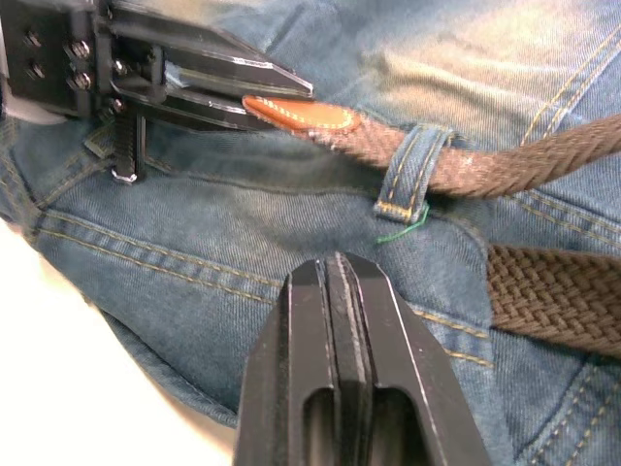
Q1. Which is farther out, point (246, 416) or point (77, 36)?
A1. point (77, 36)

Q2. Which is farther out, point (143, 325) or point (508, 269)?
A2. point (143, 325)

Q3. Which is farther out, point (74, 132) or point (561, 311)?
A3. point (74, 132)

